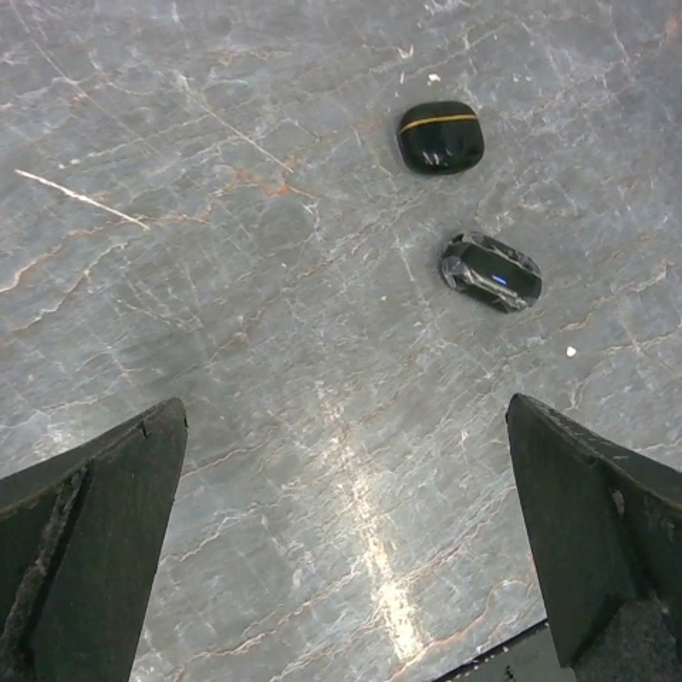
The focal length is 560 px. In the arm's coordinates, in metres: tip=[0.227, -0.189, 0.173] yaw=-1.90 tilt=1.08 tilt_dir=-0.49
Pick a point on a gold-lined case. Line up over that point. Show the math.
Gold-lined case: pixel (441, 135)
Spot straight below the gripper: (262, 429)
Error right in the image ~ 0.098 m
Error up in the image ~ 0.175 m
Image right, in the arm's axes = (cos(yaw), sin(yaw)) = (cos(-1.90), sin(-1.90)) = (-0.323, -0.946)
Image up, in the arm's axes = (-sin(yaw), cos(yaw)) = (0.946, -0.323)
Move = error right * image right + error up * image up = 0.098 * (-0.323, -0.946) + 0.175 * (0.946, -0.323) = (0.134, -0.149) m
New position = tip + move = (0.227, -0.189) + (0.134, -0.149) = (0.361, -0.338) m
Distance to move = sqrt(0.134**2 + (-0.149)**2) = 0.200 m
Lined up before the move (within 0.02 m)? 0.200 >= 0.02, so no
